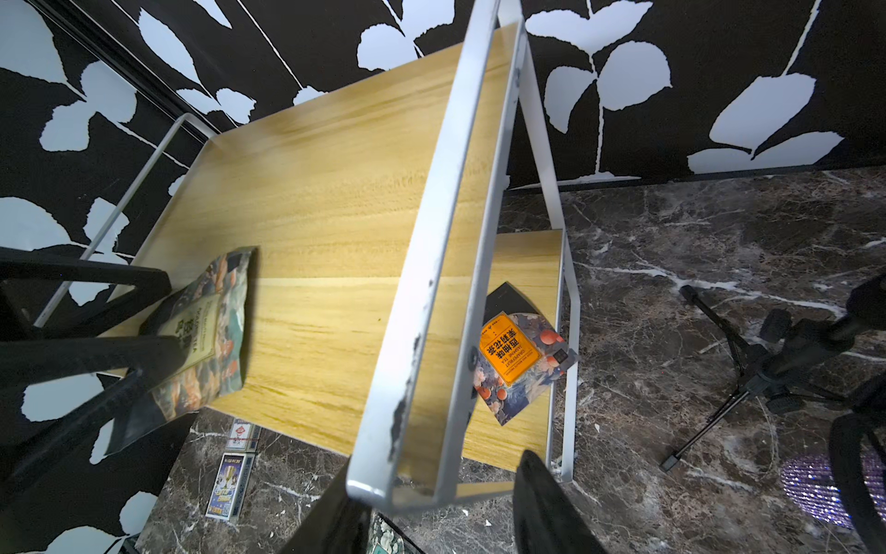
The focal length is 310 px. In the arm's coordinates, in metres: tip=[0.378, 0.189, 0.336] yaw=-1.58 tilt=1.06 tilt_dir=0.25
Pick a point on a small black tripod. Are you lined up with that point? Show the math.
Small black tripod: at (770, 372)
Spot straight below the gripper: (440, 461)
Offset right in the picture: about 0.187 m
Offset up in the picture: about 0.071 m
Picture right, in the arm's axes = (cos(yaw), sin(yaw)) = (cos(-1.58), sin(-1.58)) = (-0.009, -1.000)
Picture up, in the arm's axes = (-sin(yaw), cos(yaw)) = (1.000, -0.009)
Move = offset right * picture right + offset up * picture up = 0.187 * (-0.009, -1.000) + 0.071 * (1.000, -0.009) = (0.069, -0.188) m
Goal = tip + move = (0.378, 0.189) + (0.069, -0.188) = (0.447, 0.001) m
Distance to move = sqrt(0.069^2 + (-0.188)^2) = 0.200 m
Lined up (within 0.02 m)? 0.200 >= 0.02, so no
